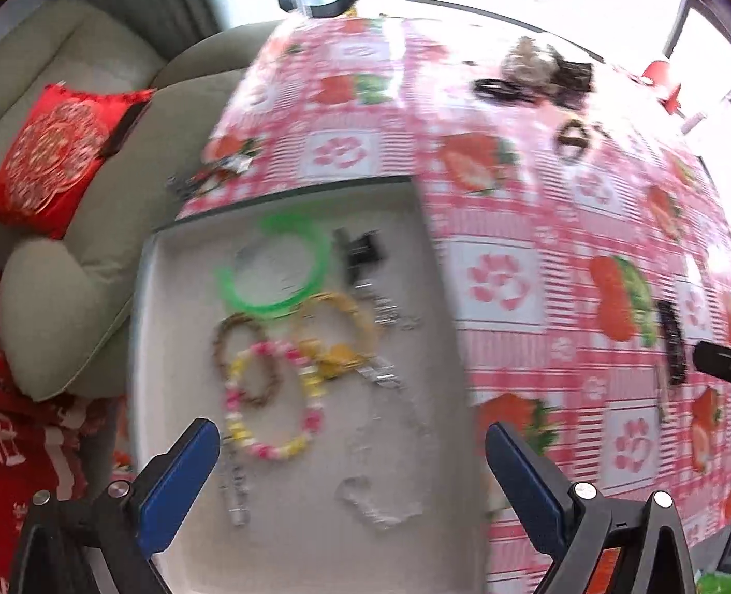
What is the distance between the camera and point <123, 229>? Report lengths in inches. 15.9
Camera-to-point <175, 248> range? Report lengths in inches. 9.0
Could you check which is nearer to the camera, point <380, 511> or point <340, 125>? point <380, 511>
